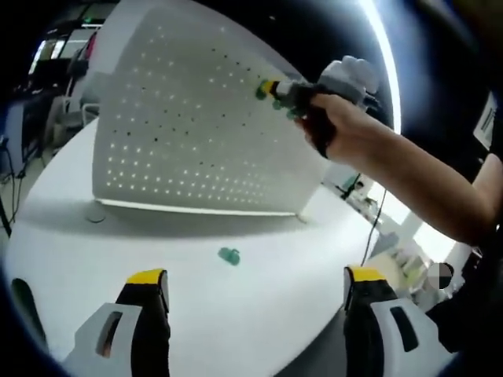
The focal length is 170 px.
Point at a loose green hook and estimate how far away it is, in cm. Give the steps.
Location: (229, 256)
Endpoints: (220, 248), (240, 260)
Span in pixels = sqrt((240 - 220)^2 + (260 - 248)^2) = 23 px
True span: about 4.6 cm
Distance = focal length * true span / span in pixels = 170 * 4.6 / 23 = 34.0 cm
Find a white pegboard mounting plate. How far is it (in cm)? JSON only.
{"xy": [189, 126], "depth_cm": 26.3}
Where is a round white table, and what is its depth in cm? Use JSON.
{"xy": [117, 236], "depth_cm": 21.1}
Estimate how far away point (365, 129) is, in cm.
12.6
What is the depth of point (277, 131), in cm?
37.5
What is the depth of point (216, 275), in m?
0.266
